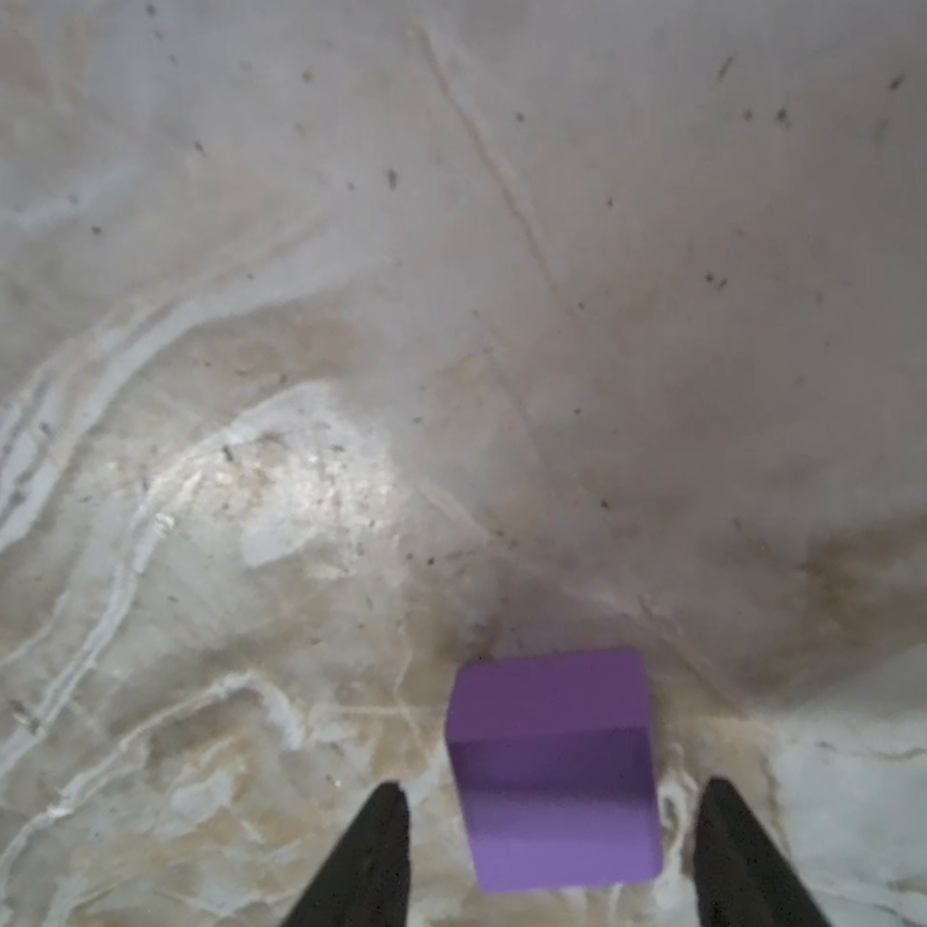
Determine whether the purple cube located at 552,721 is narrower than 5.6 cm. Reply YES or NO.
YES
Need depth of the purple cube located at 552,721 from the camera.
Looks like 9.3 cm.
